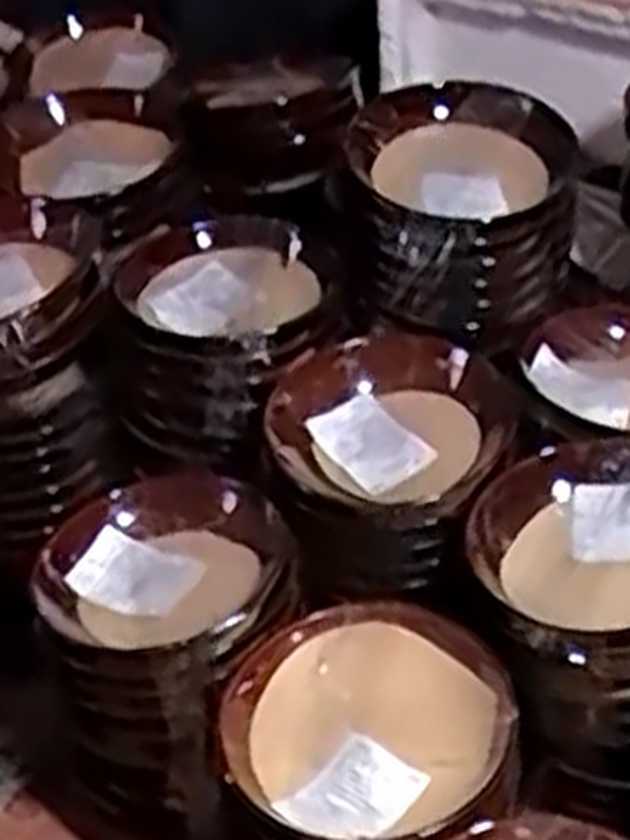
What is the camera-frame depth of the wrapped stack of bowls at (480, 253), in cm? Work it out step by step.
Opposite edges: (475, 80), (475, 349)
Physical size across the line of sight ~ 16.5 cm
Size in pixels = 349 - 80 = 269 px
Focal length ~ 1360 px
Depth = focal length * physical size / size in pixels = 1360 * 16.5 / 269 = 83.4 cm
